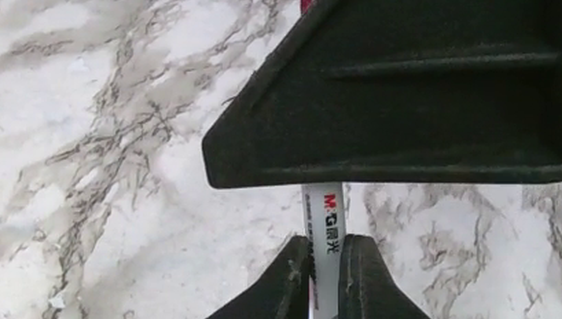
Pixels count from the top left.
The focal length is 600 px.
1. Looking at this photo, what's the depth of pixel (113, 263) in millimetres? No need to be exact.
336 mm
2. distance from camera to pixel (261, 171) in millimetres? No need to be exact.
137 mm
3. Where along the depth axis is pixel (186, 136), counting from the camera in millimetres? No need to be exact.
397 mm
4. I want to know how far pixel (393, 259) is from the camera. [millimetres] No need to be exact.
348 mm
5. Tell me the distance from the camera to pixel (121, 217). [millimetres] No need to be exact.
354 mm
6. What's the length of the vector from pixel (113, 263) to pixel (121, 217) in millimetres? No need to be exact.
29 mm
7. Quick check: how far is pixel (261, 171) from pixel (186, 136) in millimetres? No need to be exact.
267 mm
8. Along the viewing direction, how far away is pixel (488, 281) in millimetres? No need to be exact.
341 mm
